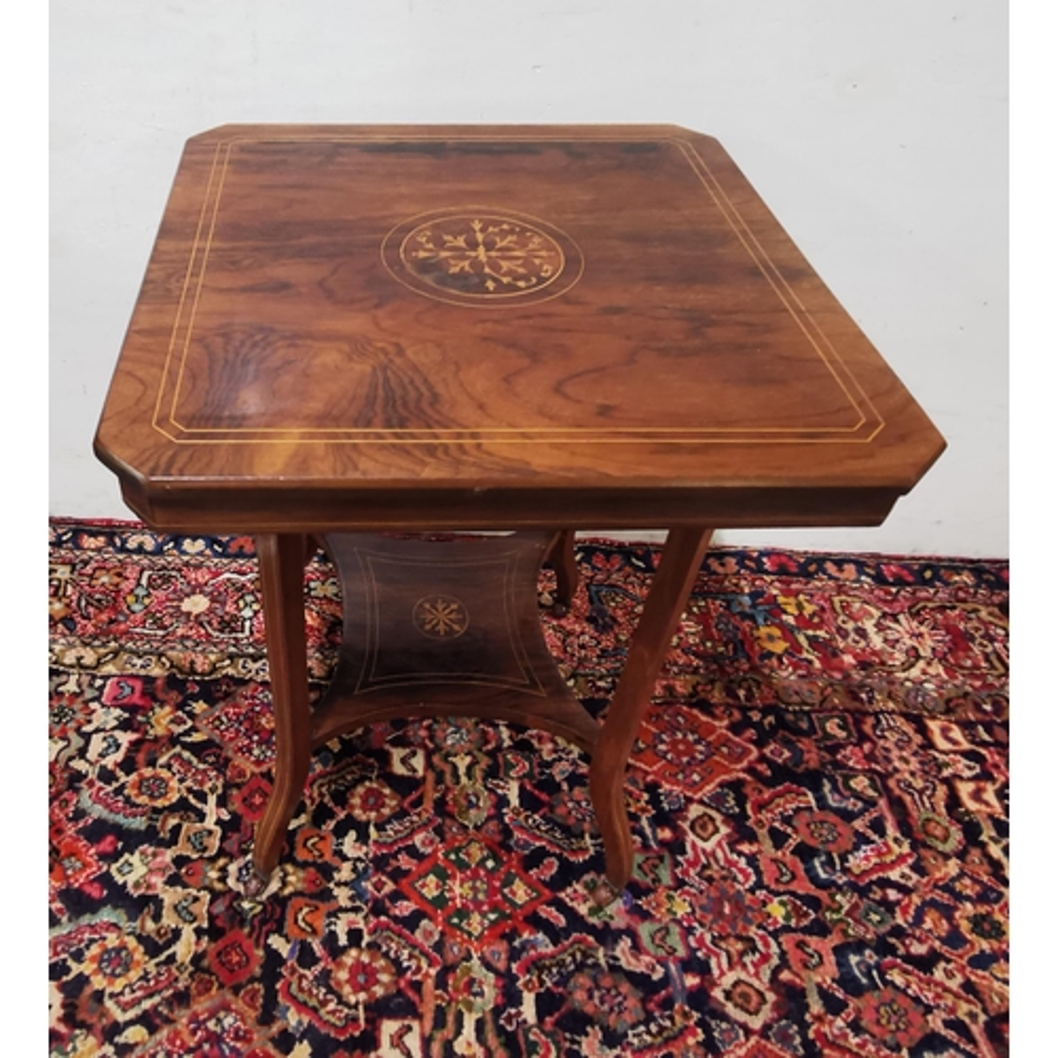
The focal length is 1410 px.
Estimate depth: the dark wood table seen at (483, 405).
101.3 cm.

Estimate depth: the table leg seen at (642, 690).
125.3 cm.

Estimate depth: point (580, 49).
139.3 cm.

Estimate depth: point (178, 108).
141.0 cm.

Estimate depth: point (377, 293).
111.4 cm.

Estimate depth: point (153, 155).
144.1 cm.

